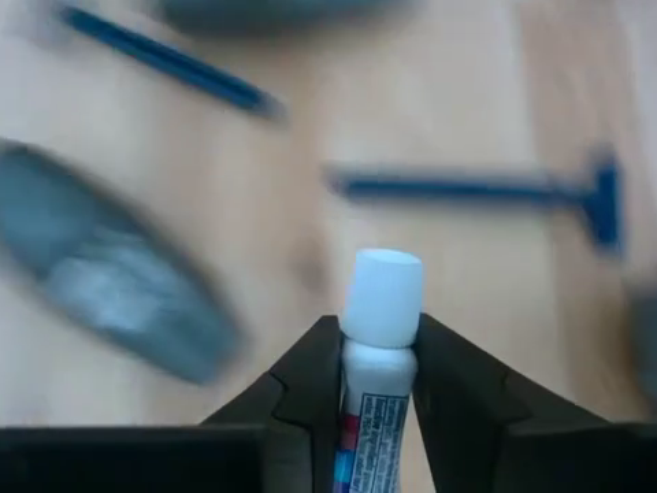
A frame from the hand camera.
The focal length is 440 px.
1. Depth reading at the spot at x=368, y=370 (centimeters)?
8.6 cm
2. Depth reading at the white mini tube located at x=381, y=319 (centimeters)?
8.9 cm
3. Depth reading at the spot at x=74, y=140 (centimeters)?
20.3 cm
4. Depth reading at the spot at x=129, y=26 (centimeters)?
21.5 cm
